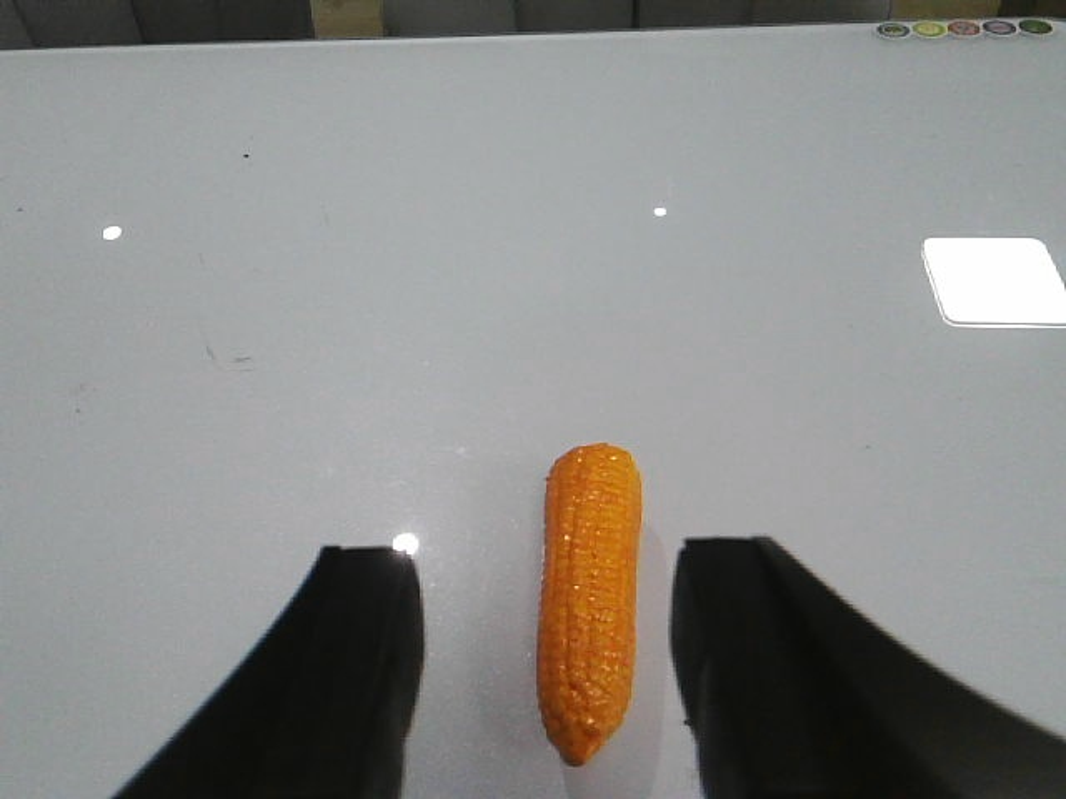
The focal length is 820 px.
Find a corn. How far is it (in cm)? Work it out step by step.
Location: (587, 636)
Edges: (580, 765), (596, 444)
Span in the image = sqrt((596 - 580)^2 + (765 - 444)^2) = 321 px
True span: about 13.4 cm
Depth = focal length * true span / span in the image = 820 * 13.4 / 321 = 34.2 cm
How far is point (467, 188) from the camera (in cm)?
58.7
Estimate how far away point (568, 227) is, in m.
0.552
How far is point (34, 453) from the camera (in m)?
0.446
